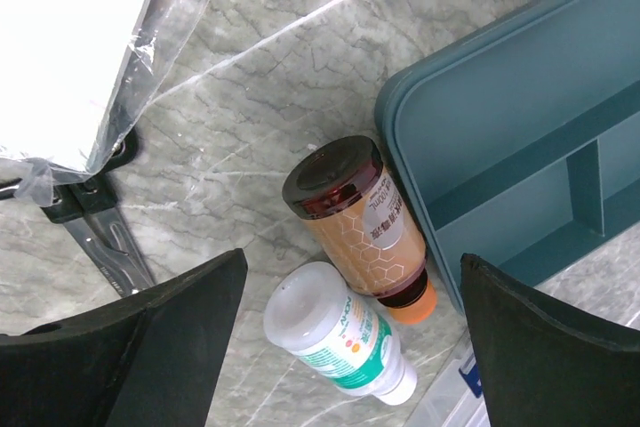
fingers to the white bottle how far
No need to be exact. 4cm
